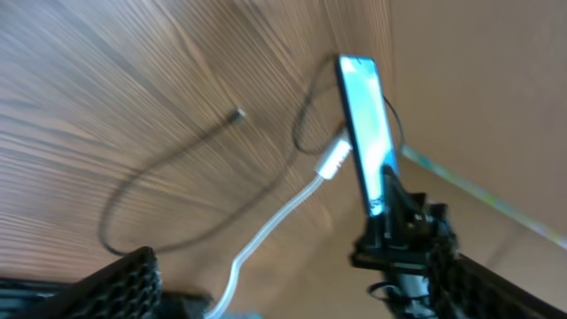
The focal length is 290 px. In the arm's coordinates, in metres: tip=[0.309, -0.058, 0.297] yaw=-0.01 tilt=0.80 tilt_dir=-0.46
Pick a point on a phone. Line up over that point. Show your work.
Phone: at (357, 71)
Where the gripper would land: (53, 20)
Gap right in the image ≈ 0.200 m
Gap up in the image ≈ -0.043 m
Image right, in the arm's axes = (cos(yaw), sin(yaw)) = (cos(-0.01), sin(-0.01)) = (1.000, -0.010)
Image up, in the arm's axes = (-sin(yaw), cos(yaw)) = (0.010, 1.000)
Move = gap right × image right + gap up × image up = 0.200 × (1.000, -0.010) + (-0.043) × (0.010, 1.000) = (0.200, -0.045) m
New position = tip + move = (0.309, -0.058) + (0.200, -0.045) = (0.509, -0.103) m
Distance to move = √(0.200² + (-0.045)²) = 0.205 m
Lined up to begin with (within 0.02 m)? 0.205 ≥ 0.02, so no
